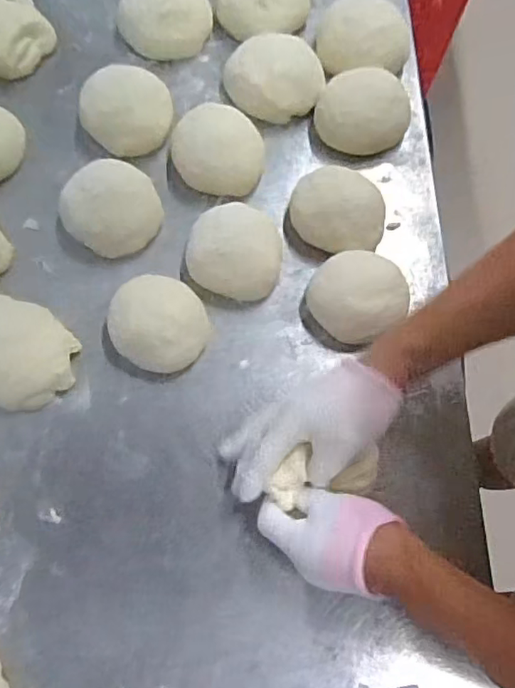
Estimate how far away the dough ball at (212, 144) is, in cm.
57.4
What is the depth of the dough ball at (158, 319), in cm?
53.1
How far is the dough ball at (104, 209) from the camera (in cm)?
57.1
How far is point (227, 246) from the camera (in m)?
0.528
